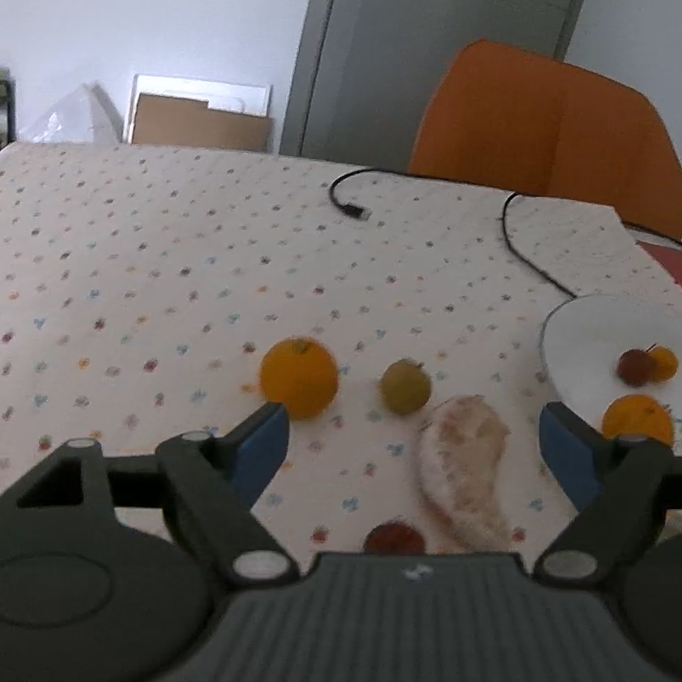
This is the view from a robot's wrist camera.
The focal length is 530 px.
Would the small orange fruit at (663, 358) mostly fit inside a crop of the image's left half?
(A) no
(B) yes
(A)
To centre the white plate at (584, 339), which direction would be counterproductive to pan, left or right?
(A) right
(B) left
(B)
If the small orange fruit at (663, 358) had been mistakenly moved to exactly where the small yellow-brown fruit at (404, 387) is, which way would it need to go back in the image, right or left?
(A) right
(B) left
(A)
